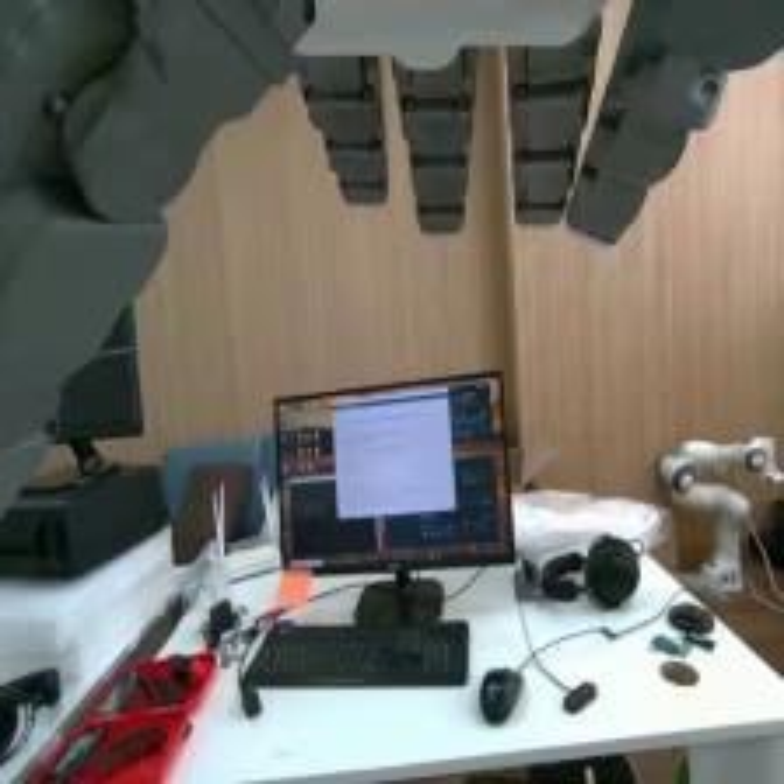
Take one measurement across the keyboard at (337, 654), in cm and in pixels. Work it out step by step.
True span ≈ 42.5 cm
Edges: (260, 654), (467, 654)
Span in the image = 467 - 260 = 207 px
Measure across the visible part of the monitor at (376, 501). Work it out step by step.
True span ≈ 52.3 cm
Edges: (282, 508), (509, 492)
Span in the image = √((509 - 282)² + (508 - 492)²) = 228 px
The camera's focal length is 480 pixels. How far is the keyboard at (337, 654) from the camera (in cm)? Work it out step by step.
Distance from the camera = focal length · true span / span in the image = 480 · 42.5 / 207 = 98.6 cm
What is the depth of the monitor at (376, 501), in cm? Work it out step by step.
Distance from the camera = focal length · true span / span in the image = 480 · 52.3 / 228 = 110.1 cm
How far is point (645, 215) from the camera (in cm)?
242.5
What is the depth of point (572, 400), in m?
2.48
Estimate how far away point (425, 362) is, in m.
2.67
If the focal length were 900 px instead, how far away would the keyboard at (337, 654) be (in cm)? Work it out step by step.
Distance from the camera = focal length · true span / span in the image = 900 · 42.5 / 207 = 184.8 cm
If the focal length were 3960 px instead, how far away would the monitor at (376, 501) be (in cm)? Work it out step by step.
Distance from the camera = focal length · true span / span in the image = 3960 · 52.3 / 228 = 908.4 cm
